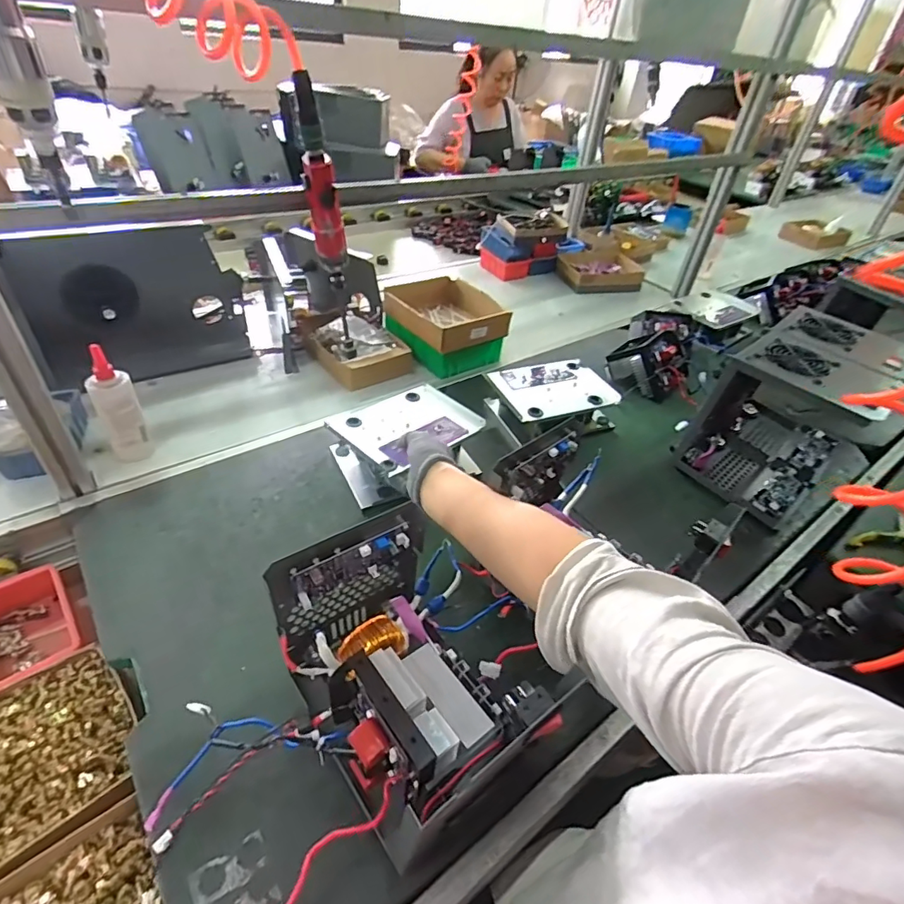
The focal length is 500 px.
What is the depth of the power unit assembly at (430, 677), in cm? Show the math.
Edge pixels: (277, 560), (488, 787)
Actual span ≈ 27.8 cm
Span in the image = sqrt((488 - 277)^2 + (787 - 560)^2) = 310 px
Depth = focal length * actual span / span in the image = 500 * 27.8 / 310 = 44.8 cm
